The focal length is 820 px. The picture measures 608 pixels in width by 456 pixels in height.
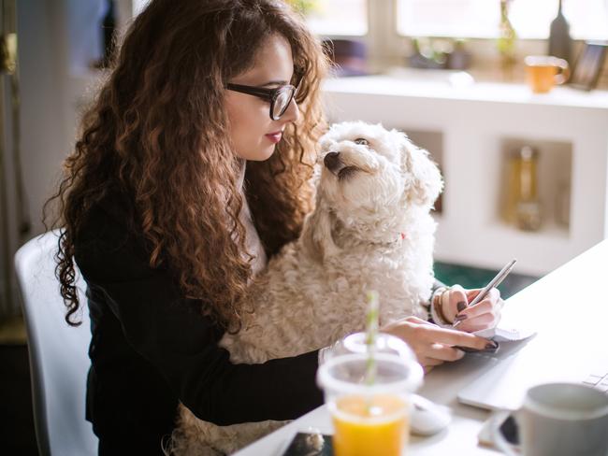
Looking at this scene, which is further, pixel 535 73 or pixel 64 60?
pixel 64 60

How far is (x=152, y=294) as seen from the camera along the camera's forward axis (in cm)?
122

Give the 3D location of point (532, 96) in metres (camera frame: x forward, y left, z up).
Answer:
(2.78, -0.77, 0.44)

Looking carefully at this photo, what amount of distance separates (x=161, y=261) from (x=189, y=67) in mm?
299

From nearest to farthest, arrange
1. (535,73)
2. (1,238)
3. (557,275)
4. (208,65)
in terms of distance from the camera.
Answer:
(208,65)
(557,275)
(535,73)
(1,238)

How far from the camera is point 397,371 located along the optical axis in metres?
0.78

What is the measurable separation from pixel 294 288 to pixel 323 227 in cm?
12

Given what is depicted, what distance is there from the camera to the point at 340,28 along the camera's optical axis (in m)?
3.64

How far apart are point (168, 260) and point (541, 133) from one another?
1751 mm

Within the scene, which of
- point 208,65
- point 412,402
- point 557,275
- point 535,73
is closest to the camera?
point 412,402

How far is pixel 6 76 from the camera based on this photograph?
319 cm

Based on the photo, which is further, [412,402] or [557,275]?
[557,275]

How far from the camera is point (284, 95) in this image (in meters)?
1.32

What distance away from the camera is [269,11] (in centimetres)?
135

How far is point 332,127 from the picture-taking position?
1.55 m

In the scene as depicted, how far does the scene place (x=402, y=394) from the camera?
76 cm

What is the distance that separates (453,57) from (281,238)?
1.92 metres

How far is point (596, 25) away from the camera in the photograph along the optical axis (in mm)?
2984

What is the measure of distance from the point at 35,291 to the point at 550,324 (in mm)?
831

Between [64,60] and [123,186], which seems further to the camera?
[64,60]

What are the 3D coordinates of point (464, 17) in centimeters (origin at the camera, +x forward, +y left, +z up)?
(333, -65, 85)

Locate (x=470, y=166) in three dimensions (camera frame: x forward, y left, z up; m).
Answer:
(2.88, -0.58, 0.21)

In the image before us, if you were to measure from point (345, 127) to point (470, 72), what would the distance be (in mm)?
1939
